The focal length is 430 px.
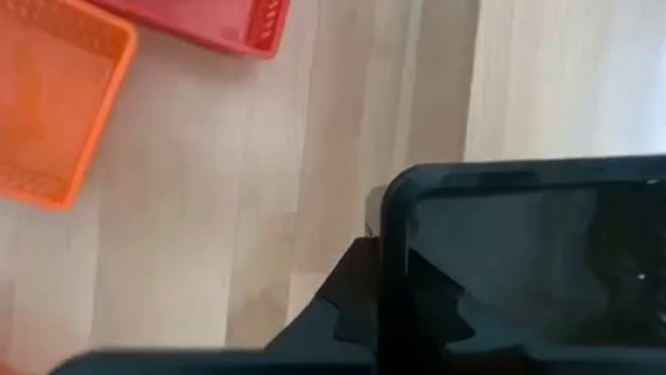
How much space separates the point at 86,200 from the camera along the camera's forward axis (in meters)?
0.283

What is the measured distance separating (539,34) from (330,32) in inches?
7.46

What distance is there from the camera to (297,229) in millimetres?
336

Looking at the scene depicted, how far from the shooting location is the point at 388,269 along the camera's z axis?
0.270ft

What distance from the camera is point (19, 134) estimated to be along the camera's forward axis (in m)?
0.267

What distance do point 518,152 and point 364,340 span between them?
0.367m

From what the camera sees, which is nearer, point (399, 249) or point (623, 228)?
point (399, 249)

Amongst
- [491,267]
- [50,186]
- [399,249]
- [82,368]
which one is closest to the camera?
[82,368]

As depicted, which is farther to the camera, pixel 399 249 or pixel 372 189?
pixel 372 189

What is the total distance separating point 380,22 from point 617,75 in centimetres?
25.0

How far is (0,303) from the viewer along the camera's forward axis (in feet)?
0.883

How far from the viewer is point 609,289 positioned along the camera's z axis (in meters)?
0.152

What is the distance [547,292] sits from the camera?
0.147 meters

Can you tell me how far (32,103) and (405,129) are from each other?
266 mm

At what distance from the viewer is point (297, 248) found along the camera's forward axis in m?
0.337

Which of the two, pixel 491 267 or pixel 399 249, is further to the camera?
pixel 491 267

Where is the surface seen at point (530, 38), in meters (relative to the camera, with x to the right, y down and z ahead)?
(0.172, -0.130, 0.380)

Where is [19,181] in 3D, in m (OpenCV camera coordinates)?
(-0.183, -0.003, 0.248)

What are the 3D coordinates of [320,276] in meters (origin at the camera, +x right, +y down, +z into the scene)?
(-0.010, 0.071, 0.345)

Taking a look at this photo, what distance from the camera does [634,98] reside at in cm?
43.4

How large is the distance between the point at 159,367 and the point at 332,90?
318 mm

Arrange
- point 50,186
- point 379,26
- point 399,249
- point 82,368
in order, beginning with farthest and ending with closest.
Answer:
1. point 379,26
2. point 50,186
3. point 399,249
4. point 82,368

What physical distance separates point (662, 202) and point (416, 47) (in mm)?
247
